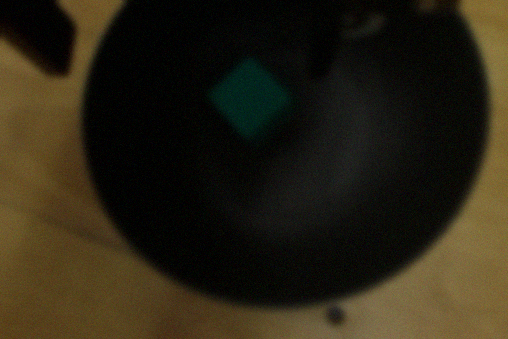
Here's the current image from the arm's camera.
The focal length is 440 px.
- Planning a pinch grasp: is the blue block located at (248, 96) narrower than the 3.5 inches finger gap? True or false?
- true
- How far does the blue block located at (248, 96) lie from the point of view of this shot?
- In this image, the depth of the blue block located at (248, 96) is roughly 8.8 inches.
